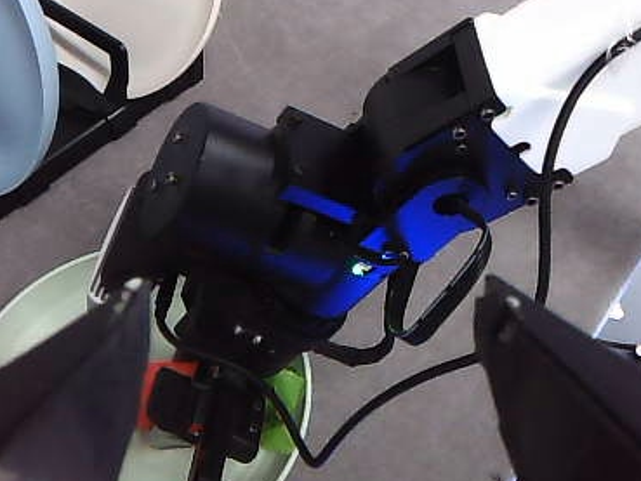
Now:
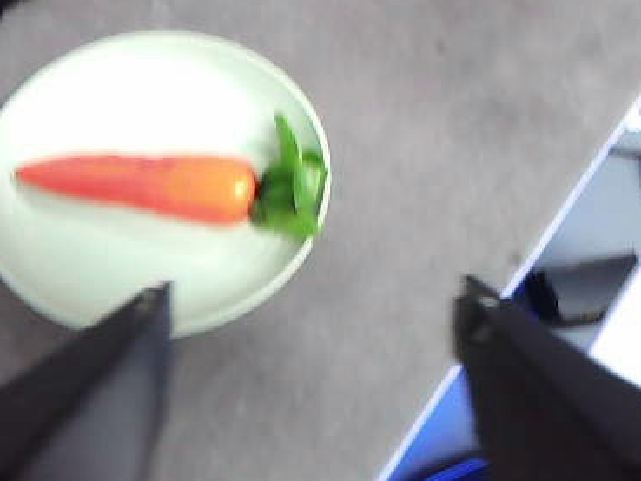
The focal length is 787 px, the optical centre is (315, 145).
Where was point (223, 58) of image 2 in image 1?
hidden
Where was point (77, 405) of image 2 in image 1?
on the gripper
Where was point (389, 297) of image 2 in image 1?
out of view
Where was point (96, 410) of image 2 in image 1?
on the gripper
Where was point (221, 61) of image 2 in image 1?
hidden
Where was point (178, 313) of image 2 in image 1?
out of view
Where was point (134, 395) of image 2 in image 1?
on the gripper
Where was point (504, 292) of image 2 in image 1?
out of view
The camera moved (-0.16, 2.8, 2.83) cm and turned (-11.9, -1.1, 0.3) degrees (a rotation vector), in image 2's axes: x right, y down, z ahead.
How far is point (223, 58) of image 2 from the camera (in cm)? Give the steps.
Match in image 1: hidden, so can't triangulate
Estimated depth ≈ 50.3 cm
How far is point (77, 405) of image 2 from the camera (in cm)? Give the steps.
Match in image 1: it moves with the camera, so can't triangulate
Estimated depth ≈ 9.1 cm
